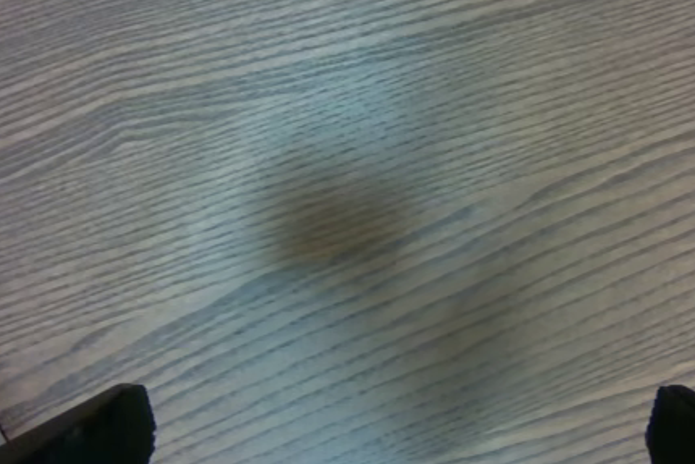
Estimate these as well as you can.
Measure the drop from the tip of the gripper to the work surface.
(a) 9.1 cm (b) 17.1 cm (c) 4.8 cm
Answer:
(b)
